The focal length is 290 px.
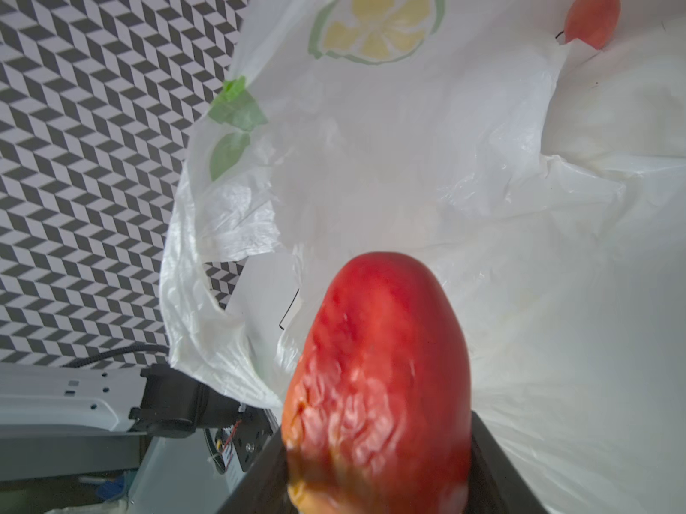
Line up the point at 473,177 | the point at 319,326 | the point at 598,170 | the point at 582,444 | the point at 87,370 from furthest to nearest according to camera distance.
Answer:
the point at 87,370 > the point at 473,177 > the point at 598,170 > the point at 582,444 > the point at 319,326

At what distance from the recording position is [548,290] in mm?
202

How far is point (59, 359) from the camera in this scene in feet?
1.932

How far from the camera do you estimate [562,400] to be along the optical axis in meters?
0.177

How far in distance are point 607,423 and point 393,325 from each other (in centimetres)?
18.5

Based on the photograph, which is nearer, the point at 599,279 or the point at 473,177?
the point at 599,279

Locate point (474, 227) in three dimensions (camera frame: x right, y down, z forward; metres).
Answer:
(0.121, -0.025, 0.259)

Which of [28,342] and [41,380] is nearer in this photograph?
[41,380]

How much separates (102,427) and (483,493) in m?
0.440

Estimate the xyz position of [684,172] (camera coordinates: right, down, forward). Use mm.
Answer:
(214, -50, 170)

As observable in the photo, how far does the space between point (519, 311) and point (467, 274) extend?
5.1 cm

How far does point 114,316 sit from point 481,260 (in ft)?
2.296

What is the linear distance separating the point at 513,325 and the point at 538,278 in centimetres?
3.8

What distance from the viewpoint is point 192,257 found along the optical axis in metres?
0.140

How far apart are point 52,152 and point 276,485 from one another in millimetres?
676

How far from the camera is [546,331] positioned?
195 mm

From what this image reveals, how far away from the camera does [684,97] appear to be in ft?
0.594

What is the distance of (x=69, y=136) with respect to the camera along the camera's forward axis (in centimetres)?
51.5

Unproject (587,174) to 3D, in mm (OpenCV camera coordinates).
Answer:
(183, -58, 207)

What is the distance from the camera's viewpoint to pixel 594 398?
16.7cm

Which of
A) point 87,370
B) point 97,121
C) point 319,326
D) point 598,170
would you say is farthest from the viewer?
point 97,121

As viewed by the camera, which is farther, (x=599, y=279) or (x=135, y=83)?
(x=135, y=83)

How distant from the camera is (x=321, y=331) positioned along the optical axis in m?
0.078
